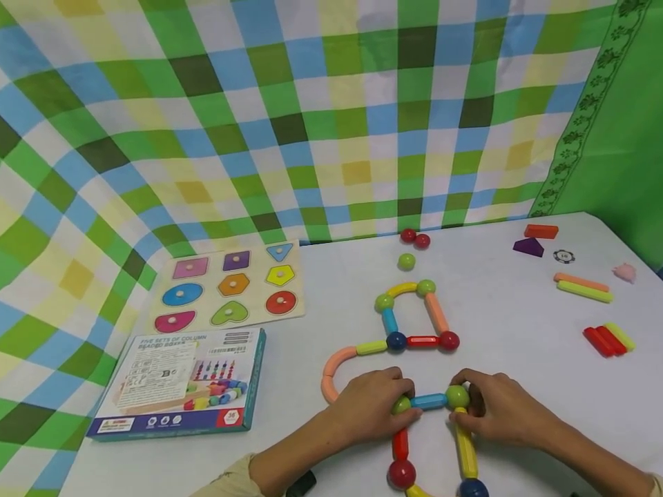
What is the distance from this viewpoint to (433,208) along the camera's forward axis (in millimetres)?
684

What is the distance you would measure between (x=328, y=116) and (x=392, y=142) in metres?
0.119

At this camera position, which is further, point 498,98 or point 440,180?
point 440,180

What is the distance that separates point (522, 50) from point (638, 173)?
1.200 feet

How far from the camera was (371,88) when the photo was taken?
485 millimetres

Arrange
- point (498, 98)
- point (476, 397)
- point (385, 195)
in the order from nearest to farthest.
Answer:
1. point (476, 397)
2. point (498, 98)
3. point (385, 195)

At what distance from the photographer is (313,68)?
0.474 m

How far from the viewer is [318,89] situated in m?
0.496

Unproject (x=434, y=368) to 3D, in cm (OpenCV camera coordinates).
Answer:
(16.3, 21.0, 49.8)

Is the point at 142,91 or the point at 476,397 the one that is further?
the point at 142,91

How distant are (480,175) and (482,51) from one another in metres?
0.240

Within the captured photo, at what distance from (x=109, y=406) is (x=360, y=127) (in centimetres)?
61.2

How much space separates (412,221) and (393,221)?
0.135 feet

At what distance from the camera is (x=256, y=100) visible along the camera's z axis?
50.8 centimetres

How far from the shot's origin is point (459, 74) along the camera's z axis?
45.6 centimetres

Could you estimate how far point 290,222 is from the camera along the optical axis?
2.380 feet

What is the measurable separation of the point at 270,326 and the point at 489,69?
1.928ft

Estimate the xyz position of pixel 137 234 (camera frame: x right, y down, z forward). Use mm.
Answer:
(-383, -30, 693)

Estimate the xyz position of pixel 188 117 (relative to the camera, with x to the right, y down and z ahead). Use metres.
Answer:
(-0.216, -0.222, 0.521)

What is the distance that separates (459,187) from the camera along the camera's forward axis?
632mm

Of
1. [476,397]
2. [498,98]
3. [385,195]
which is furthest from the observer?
[385,195]

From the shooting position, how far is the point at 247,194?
2.135ft

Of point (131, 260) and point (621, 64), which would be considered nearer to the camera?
point (621, 64)
